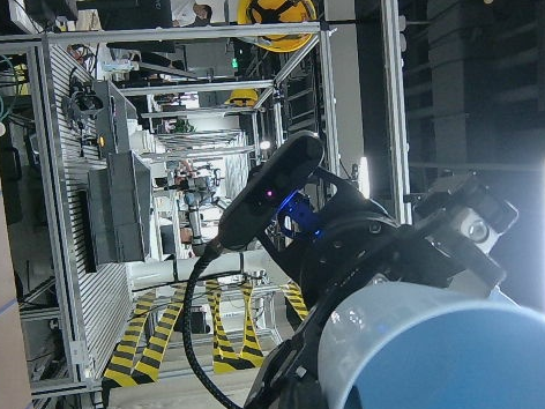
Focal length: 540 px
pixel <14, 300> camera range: 119 cm
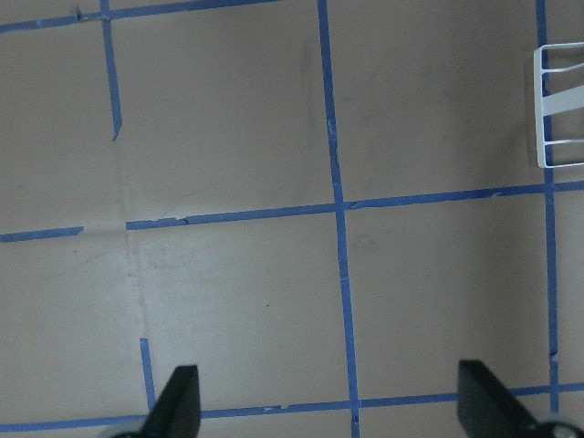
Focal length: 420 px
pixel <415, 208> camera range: 49 cm
